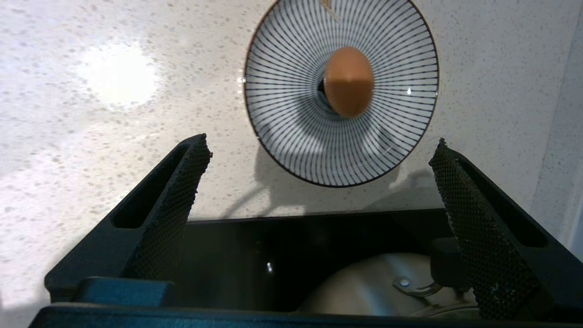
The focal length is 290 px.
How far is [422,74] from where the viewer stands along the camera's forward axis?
26.3cm

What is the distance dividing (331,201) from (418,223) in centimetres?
10.3

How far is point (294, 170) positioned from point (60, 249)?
213mm

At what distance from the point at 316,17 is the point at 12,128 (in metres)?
0.253

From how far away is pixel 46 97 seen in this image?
224 millimetres

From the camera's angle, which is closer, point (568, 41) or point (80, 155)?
point (80, 155)

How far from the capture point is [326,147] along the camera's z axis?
0.871ft

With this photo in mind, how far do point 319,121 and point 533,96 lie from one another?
24.0 centimetres

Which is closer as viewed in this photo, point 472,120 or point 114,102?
point 114,102

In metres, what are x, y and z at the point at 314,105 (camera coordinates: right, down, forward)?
(0.018, -0.052, 0.256)

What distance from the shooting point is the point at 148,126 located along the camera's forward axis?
0.795 feet

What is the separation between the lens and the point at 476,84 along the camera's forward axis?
0.293m

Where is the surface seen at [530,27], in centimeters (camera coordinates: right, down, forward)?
(23.8, -13.8, 29.2)

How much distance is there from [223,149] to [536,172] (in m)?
0.342

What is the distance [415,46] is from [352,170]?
0.122 meters

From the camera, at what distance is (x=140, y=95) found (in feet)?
0.775

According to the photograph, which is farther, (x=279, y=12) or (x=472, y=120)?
(x=472, y=120)

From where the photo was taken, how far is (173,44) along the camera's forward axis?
0.764 feet

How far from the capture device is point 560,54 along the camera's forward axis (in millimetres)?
305

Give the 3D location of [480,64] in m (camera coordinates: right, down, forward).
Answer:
(0.185, -0.100, 0.289)

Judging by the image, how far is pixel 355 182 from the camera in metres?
0.273
